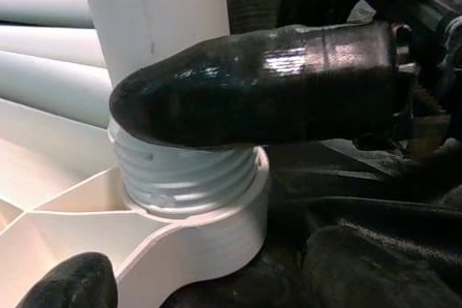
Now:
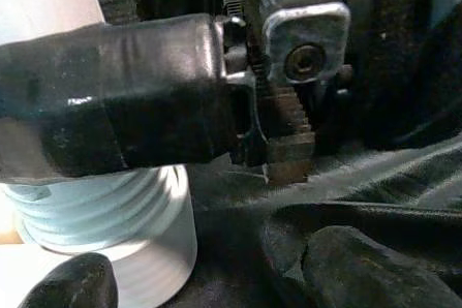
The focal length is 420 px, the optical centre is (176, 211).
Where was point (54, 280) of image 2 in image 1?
on the gripper
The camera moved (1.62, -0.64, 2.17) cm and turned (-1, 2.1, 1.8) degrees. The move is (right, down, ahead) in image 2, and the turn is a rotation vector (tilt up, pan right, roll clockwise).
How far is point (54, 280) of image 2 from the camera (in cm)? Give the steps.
Same point in image 1: it moves with the camera, so can't triangulate
Depth ≈ 8.0 cm
